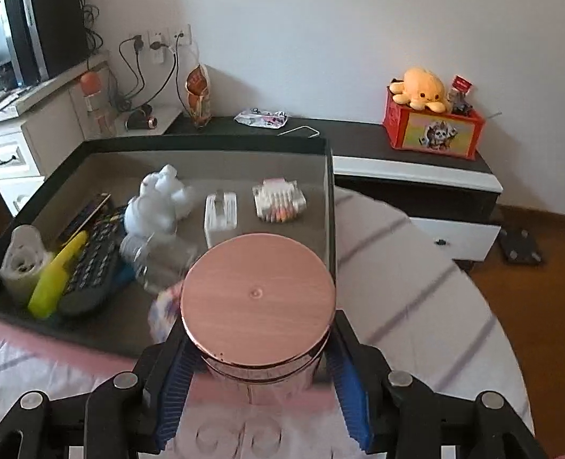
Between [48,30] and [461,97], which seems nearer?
[48,30]

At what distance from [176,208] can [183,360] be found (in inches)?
7.99

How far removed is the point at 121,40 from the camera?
1.017 meters

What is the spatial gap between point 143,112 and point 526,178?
1730 millimetres

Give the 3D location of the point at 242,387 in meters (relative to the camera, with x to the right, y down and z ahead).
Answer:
(-0.013, 0.052, 0.100)

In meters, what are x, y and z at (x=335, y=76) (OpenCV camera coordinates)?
(0.198, -0.557, 1.100)

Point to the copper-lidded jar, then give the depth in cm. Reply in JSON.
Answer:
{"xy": [257, 297], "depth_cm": 10.1}

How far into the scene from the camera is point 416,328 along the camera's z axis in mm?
218

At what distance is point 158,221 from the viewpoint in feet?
0.835

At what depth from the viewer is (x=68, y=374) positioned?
18.2 cm

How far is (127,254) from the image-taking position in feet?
0.750

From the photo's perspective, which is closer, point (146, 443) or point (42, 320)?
point (146, 443)

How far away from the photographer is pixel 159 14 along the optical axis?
0.956 metres

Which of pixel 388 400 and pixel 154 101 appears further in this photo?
pixel 154 101

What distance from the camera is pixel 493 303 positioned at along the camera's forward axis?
1056 millimetres

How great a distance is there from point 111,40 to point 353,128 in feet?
3.322

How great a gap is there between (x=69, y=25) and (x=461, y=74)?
145.9 cm

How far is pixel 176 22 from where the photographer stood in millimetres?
981
